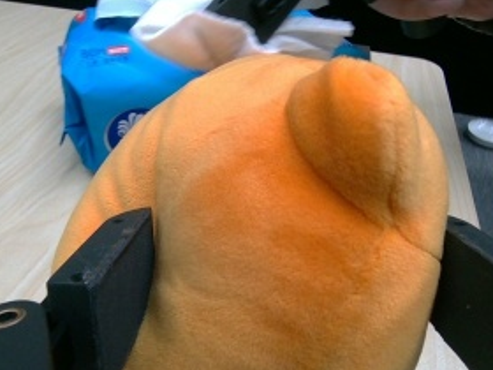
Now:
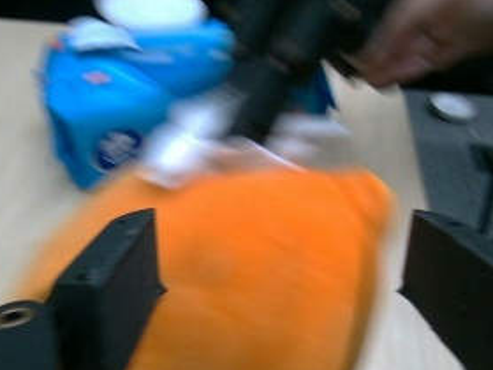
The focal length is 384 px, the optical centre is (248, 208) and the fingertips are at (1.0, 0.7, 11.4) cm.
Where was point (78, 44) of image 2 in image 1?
[97, 12]
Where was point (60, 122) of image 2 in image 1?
[75, 95]
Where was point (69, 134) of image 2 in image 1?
[83, 109]
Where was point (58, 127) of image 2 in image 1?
[74, 101]
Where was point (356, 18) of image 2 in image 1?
out of view
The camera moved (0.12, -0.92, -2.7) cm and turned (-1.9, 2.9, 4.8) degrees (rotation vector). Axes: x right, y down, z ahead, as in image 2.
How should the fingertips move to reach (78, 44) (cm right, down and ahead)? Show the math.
Match in image 1: (97, 12)
Lens distortion: small
With the camera's turn undone = (97, 12) rotated by (1.9, -2.9, -4.8) degrees = (54, 6)
Parallax in y = 6 - 44 = -38 px
Pixels from centre = 6 - 208 = -202 px
Depth = (focal length * move down - pixels from centre * move ahead) / parallax = (384 * (-0.92) - (-202) * (-2.7)) / (-38) = (-353.28 - 545.4) / (-38) = -898.68 / (-38) = 23.6 cm
Right of the camera: about -10.6 cm
Down from the camera: about -10.1 cm
From the fingertips = (right, down, depth) - fingertips = (-10.6, -10.1, 23.6) - (1.0, 0.7, 11.4) = (-11.6, -10.8, 12.2) cm
Between the fingers? no
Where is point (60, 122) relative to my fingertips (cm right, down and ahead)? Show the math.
Match in image 1: (75, 95)
Lens distortion: small
With the camera's turn undone = (75, 95) rotated by (1.9, -2.9, -4.8) degrees = (39, 94)
Parallax in y = 94 - 122 = -28 px
Pixels from centre = 94 - 208 = -114 px
Depth = (focal length * move down - pixels from centre * move ahead) / parallax = (384 * (-0.92) - (-114) * (-2.7)) / (-28) = (-353.28 - 307.8) / (-28) = -661.08 / (-28) = 23.6 cm
Right of the camera = (x - centre x) * depth / focal length = (60 - 248) * 23.6 / 384 = -11.6 cm
Down from the camera = (y - centre y) * depth / focal length = (122 - 208) * 23.6 / 384 = -5.3 cm
From the fingertips = (right, down, depth) - fingertips = (-11.6, -5.3, 23.6) - (1.0, 0.7, 11.4) = (-12.6, -6.0, 12.2) cm
Between the fingers? no
